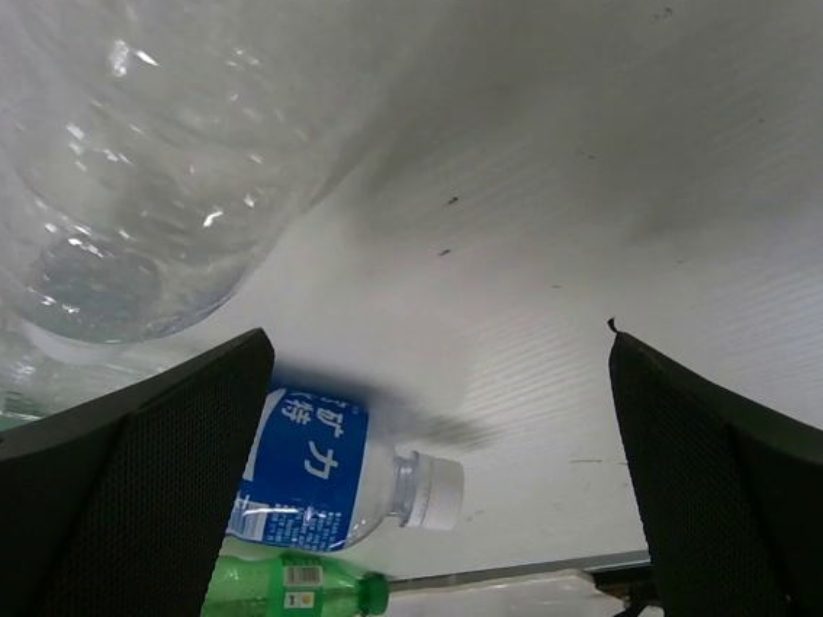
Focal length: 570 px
Hey, is the green plastic bottle near (289,588) within 83 centimeters of your fingertips right now?
1. No
2. Yes
2.
Sideways adjustment for the blue label near (325,472)?
1. right: 4.8 centimeters
2. left: 4.8 centimeters
2.
Along the viewing direction, how far away is the blue label near (325,472)?
1. 36.5 centimeters
2. 22.3 centimeters
2.
